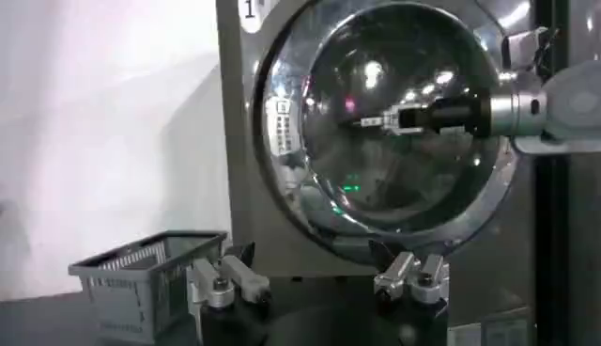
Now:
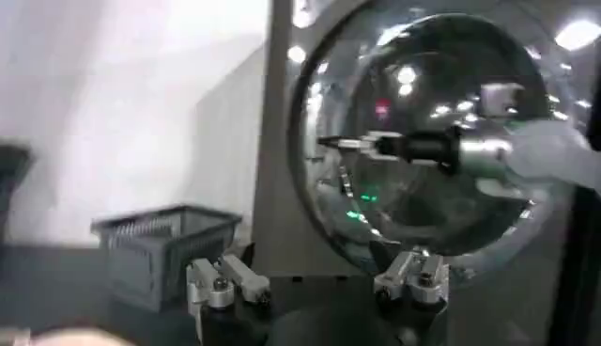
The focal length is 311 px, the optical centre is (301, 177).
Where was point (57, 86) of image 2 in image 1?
[12, 131]
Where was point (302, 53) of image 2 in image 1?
[256, 60]
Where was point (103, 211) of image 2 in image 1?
[81, 253]
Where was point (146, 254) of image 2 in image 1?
[132, 287]
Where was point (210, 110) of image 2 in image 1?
[178, 132]
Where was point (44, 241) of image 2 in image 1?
[23, 295]
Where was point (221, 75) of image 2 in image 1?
[183, 96]
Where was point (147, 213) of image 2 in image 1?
[129, 245]
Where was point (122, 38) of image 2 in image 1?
[75, 73]
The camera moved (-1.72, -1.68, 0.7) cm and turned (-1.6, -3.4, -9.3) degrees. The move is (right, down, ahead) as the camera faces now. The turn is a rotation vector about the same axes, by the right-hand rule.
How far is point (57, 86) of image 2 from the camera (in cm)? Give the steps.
Match in image 1: (12, 131)
Lens distortion: small
Without the rotation = (12, 131) rotated by (1.6, 3.4, 9.3) degrees = (54, 82)
Parallax in y = 82 - 86 = -4 px, too small to triangulate
Depth by eye ≈ 135.6 cm
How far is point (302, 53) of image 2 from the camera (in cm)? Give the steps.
Match in image 1: (256, 60)
Lens distortion: small
Without the rotation = (256, 60) rotated by (1.6, 3.4, 9.3) degrees = (294, 46)
Parallax in x = 294 - 302 = -8 px, too small to triangulate
Depth by eye ≈ 58.0 cm
